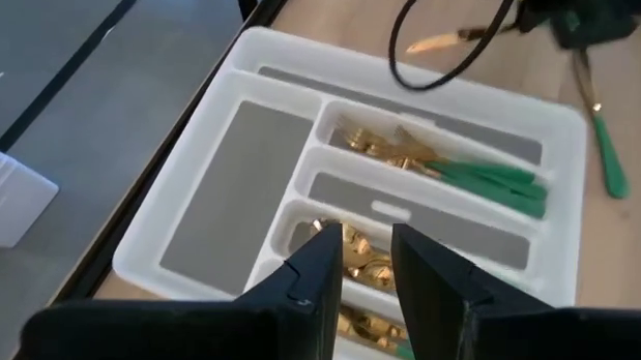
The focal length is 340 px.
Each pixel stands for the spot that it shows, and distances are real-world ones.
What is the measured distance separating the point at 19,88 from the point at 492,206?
1952 millimetres

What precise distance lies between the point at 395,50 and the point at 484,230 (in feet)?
0.834

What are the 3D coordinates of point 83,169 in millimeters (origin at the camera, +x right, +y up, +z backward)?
(-934, 43, -1323)

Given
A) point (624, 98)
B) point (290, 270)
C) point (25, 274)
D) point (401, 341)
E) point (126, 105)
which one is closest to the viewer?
point (290, 270)

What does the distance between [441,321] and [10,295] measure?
155.9cm

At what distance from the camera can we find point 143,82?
1.481 meters

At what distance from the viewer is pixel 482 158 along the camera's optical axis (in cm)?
35.6

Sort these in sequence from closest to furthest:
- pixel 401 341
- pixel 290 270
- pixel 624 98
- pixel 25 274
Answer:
pixel 290 270, pixel 401 341, pixel 624 98, pixel 25 274

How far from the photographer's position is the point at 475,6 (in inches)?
18.40

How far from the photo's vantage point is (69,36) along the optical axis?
160.0cm

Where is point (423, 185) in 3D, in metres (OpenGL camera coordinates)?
(0.103, -0.006, -0.335)

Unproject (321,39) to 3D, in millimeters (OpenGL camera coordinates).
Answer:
(2, 189, -451)

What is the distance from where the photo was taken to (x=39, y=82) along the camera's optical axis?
1.502 meters

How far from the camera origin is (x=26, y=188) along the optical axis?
116.5 centimetres

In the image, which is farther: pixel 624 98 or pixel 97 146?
pixel 97 146

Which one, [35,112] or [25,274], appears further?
[35,112]

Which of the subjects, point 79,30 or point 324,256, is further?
point 79,30

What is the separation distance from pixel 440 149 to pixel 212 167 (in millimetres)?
252

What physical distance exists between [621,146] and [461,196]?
0.730ft

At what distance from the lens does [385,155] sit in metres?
0.368

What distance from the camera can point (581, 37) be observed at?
0.270 metres

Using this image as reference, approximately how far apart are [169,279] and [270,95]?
0.225 meters

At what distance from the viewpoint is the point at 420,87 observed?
1.259 ft
